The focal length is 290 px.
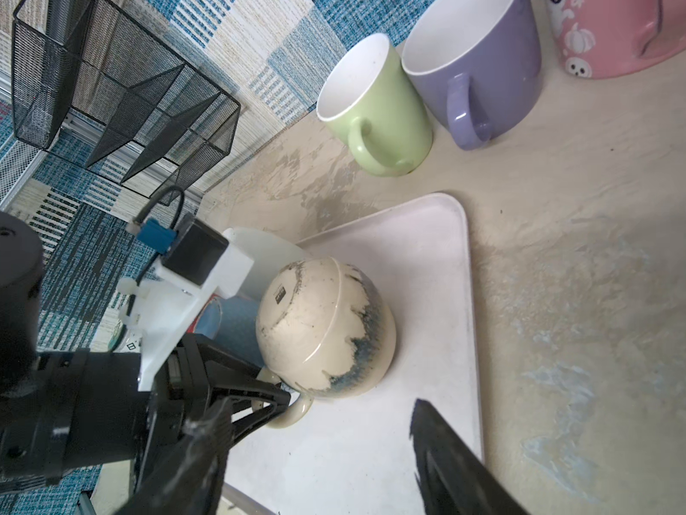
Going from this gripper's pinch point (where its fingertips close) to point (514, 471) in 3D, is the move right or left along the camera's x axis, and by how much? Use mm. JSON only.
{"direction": "right", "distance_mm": 104}

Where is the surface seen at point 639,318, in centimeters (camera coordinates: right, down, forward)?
(15.6, 3.0, 16.6)

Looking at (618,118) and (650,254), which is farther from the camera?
(618,118)

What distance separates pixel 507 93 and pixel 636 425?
0.203 meters

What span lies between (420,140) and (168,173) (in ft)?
2.548

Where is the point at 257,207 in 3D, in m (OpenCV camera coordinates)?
(-0.168, -0.091, 0.550)

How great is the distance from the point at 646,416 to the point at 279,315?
0.662ft

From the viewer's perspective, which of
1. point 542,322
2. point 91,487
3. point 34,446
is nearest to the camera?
point 34,446

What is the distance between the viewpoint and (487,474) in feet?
0.226

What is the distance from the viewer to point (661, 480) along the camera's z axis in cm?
14.2

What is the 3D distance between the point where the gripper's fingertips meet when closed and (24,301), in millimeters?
126

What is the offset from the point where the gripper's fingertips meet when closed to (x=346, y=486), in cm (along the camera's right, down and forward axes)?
(0.9, 11.8, 13.3)

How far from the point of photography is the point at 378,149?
0.266 metres

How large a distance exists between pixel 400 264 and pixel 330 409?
0.458ft

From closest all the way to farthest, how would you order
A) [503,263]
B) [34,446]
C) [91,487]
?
[34,446]
[503,263]
[91,487]

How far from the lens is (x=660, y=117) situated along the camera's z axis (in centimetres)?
19.2

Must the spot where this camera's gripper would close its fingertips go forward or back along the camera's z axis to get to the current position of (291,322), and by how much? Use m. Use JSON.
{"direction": "forward", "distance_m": 0.101}

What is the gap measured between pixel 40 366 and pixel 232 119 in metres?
0.549

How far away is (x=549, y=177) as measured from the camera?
221 millimetres

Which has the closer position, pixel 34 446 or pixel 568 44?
pixel 34 446

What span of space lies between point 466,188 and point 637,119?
0.106 m

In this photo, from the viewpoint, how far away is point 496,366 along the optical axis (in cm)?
19.9

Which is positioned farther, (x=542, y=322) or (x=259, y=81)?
(x=259, y=81)

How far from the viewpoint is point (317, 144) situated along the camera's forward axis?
47.8 centimetres

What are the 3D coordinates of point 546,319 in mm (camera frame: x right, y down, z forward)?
(126, 36, 192)

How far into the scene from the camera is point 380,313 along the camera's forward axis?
0.717 ft

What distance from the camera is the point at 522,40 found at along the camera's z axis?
20.2 cm
